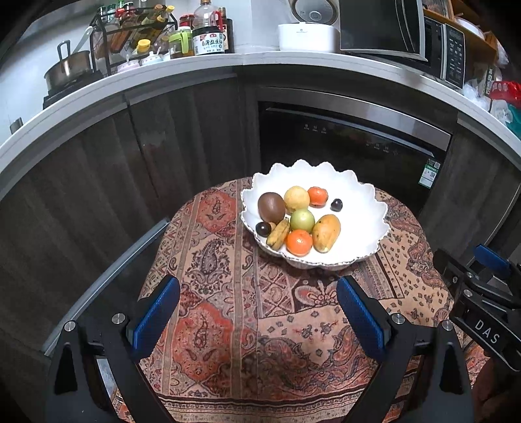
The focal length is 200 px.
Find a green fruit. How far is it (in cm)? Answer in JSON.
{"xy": [302, 219], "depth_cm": 35.5}
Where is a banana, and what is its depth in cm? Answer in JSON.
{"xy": [275, 240], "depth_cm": 31.9}
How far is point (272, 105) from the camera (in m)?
0.561
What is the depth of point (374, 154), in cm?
47.1
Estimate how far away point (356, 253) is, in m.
0.322
